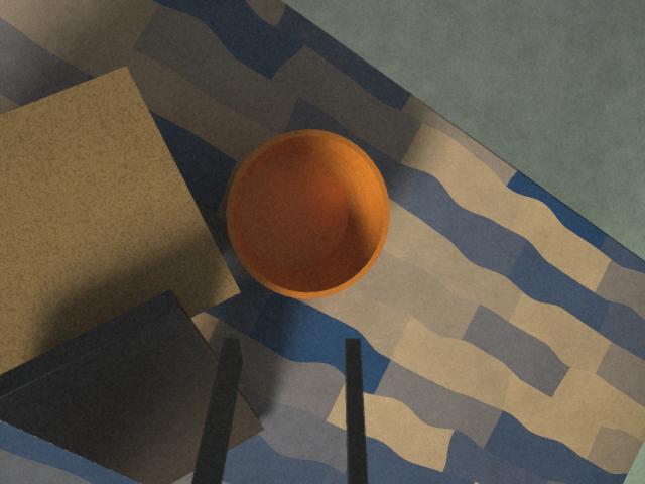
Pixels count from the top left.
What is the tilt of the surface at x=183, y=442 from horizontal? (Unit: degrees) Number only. 45
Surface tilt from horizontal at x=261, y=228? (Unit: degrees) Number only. 0
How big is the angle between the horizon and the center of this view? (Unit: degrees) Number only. 73
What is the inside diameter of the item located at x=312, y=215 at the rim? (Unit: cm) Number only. 9
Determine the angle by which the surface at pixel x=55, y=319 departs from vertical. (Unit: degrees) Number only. 90
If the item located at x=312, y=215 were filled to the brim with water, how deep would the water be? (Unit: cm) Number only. 5
